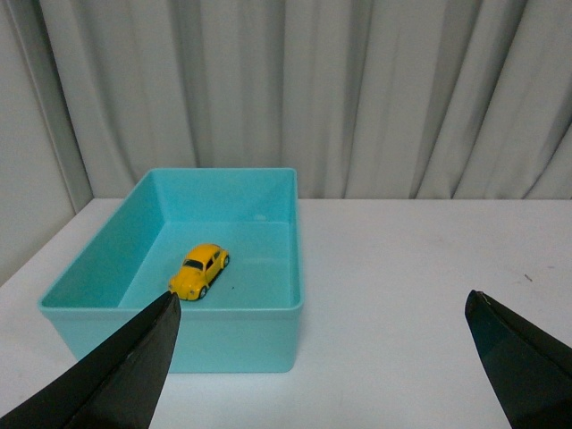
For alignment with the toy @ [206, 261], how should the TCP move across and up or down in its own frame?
left: 0.110 metres / down: 0.204 metres
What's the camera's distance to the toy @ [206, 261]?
about 0.454 metres
